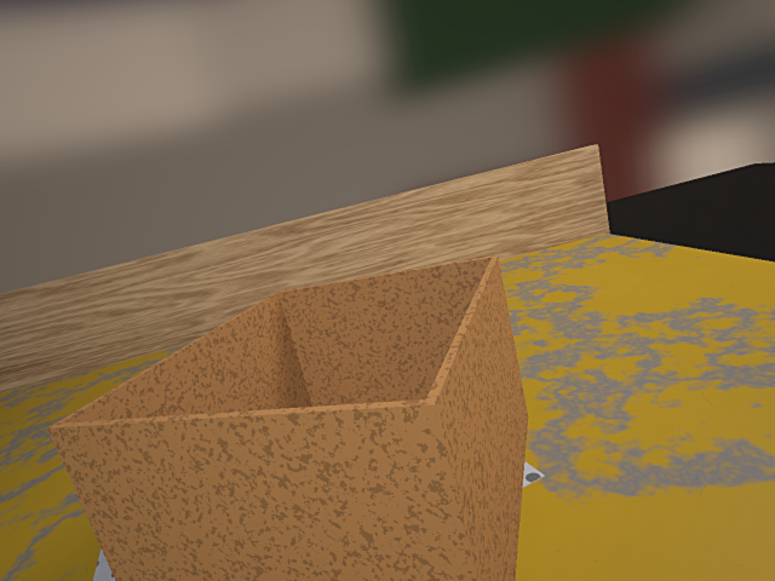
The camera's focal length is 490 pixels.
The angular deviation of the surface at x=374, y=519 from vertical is 0°.
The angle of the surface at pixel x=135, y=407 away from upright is 0°.
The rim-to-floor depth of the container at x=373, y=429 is 14.4 centimetres.
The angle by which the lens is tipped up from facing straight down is 76°.
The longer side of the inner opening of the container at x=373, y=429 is 23.0 centimetres.
